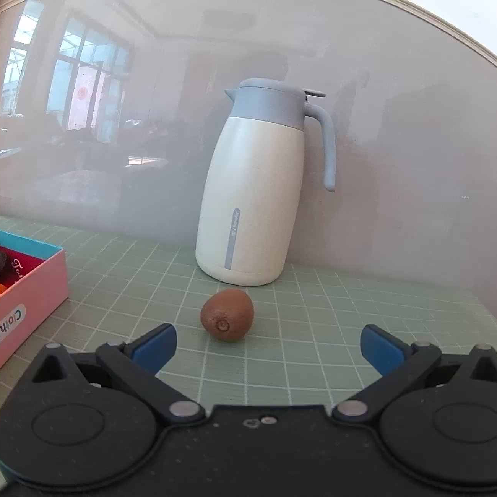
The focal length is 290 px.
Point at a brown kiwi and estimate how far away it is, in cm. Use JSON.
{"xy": [228, 313], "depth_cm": 24.1}
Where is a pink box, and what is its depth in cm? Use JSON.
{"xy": [28, 290], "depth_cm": 17.8}
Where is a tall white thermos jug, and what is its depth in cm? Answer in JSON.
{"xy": [253, 182], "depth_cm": 31.9}
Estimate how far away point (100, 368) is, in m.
0.074
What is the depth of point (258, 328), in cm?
28.9
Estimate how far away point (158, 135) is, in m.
0.403
